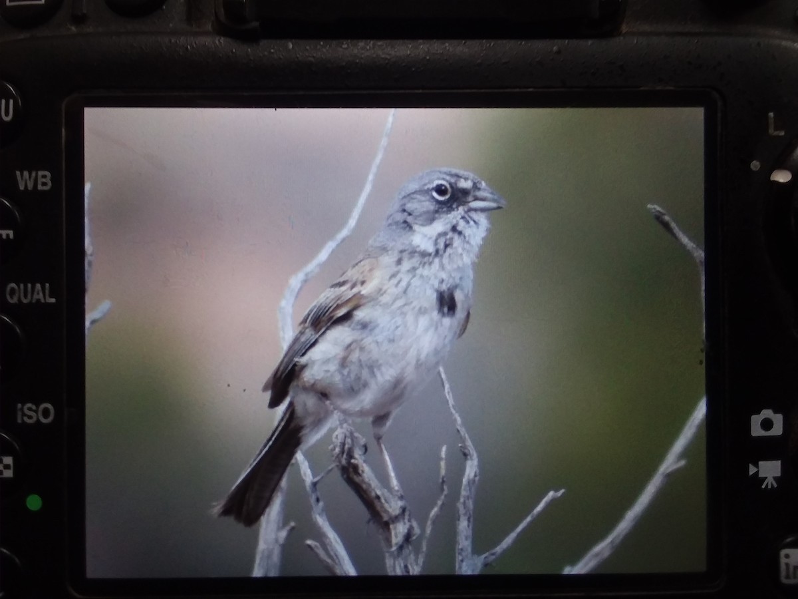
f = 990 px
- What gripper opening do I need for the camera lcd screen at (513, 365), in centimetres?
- I'd put it at 6.4 centimeters.
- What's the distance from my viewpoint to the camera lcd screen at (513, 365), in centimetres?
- 10.5 centimeters or so.
